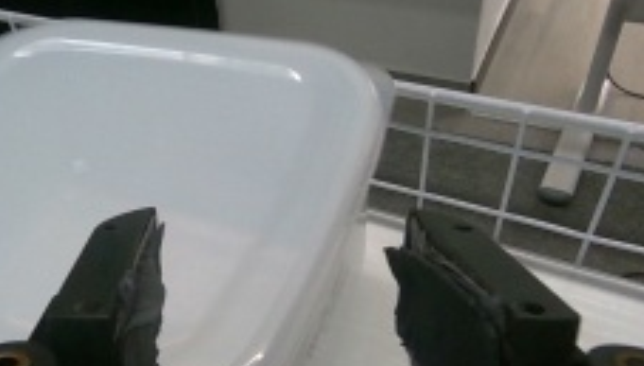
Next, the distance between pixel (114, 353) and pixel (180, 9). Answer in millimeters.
1838 millimeters.
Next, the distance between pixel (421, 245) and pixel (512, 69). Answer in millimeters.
1909 millimeters.
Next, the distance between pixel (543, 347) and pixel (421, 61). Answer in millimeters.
1822 millimeters.
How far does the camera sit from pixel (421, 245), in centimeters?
10.2 centimeters.
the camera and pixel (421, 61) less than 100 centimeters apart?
No.
